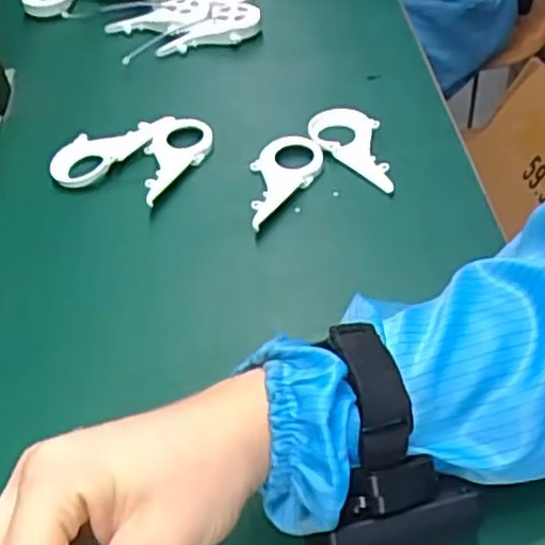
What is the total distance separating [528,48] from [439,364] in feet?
3.603

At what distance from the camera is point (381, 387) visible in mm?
291

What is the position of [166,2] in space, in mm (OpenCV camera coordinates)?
(-94, -240, 657)

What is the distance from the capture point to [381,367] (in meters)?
0.296

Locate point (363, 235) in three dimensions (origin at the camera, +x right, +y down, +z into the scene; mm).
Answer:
(60, -25, 486)

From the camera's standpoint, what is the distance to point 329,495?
0.263 metres

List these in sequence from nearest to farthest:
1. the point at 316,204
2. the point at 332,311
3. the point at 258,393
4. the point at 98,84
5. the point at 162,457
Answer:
the point at 162,457 < the point at 258,393 < the point at 332,311 < the point at 316,204 < the point at 98,84

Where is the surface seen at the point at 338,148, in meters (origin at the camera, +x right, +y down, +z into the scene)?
(0.047, -0.089, 0.524)

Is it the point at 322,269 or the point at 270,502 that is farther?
the point at 322,269

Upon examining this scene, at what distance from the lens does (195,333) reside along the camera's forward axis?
1.403ft

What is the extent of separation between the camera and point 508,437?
30.6cm

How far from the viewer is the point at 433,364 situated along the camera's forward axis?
0.997 ft

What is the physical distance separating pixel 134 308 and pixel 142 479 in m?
0.212

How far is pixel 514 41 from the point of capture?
121.4 cm

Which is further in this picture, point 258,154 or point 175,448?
point 258,154

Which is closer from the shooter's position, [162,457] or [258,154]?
[162,457]

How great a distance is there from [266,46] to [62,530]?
1.612 ft

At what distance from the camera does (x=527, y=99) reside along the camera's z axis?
839mm

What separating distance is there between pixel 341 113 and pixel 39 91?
0.261m

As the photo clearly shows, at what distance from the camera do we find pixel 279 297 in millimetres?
446

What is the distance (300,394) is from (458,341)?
79mm

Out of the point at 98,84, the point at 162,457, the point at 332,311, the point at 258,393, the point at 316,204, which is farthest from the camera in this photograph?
the point at 98,84

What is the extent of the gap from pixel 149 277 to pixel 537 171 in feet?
1.624
